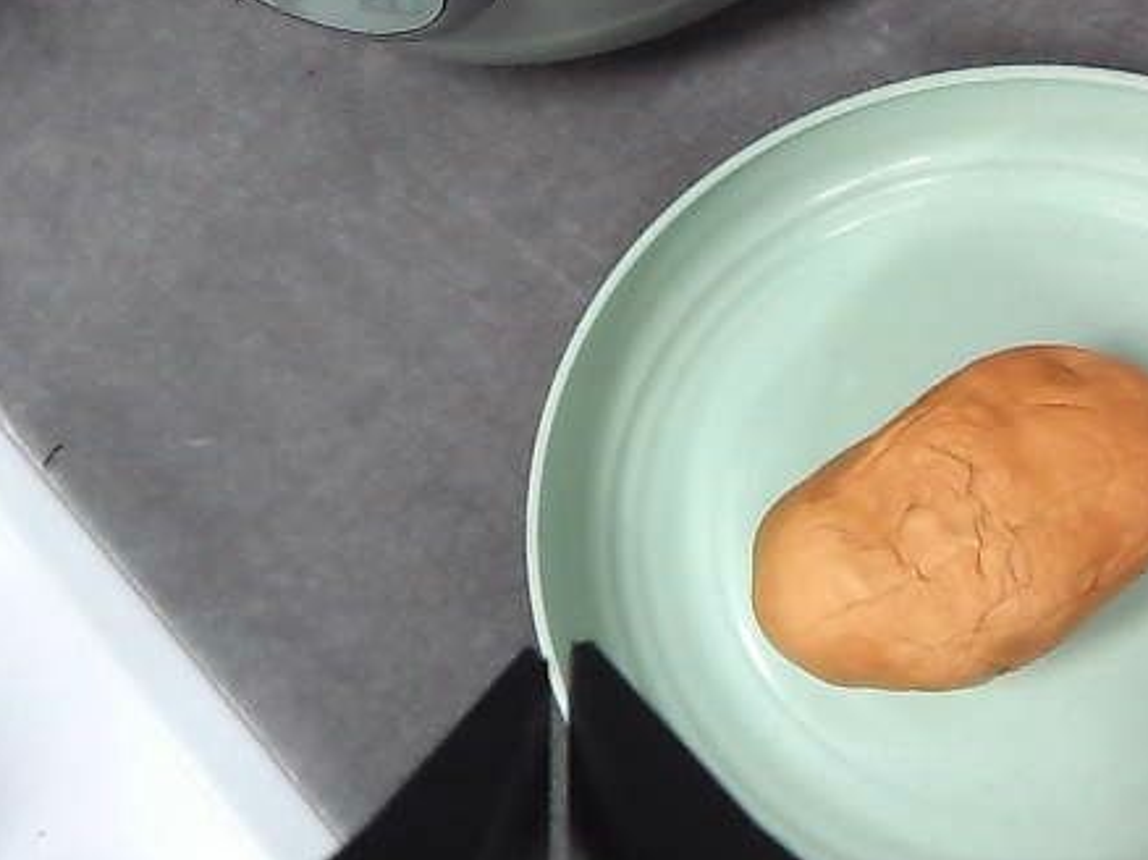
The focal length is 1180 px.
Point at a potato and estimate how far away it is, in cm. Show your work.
Position in the image: (942, 551)
Edges: (904, 411), (1064, 635)
Size in pixels = √((1064 - 904)² + (635 - 411)²) = 275 px
True size ≈ 5.0 cm
Distance = focal length · true size / size in pixels = 1180 · 5.0 / 275 = 21.5 cm
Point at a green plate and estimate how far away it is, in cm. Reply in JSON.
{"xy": [1123, 827], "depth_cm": 24.0}
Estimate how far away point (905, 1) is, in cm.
30.8
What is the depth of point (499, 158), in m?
0.34
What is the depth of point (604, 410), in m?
0.29
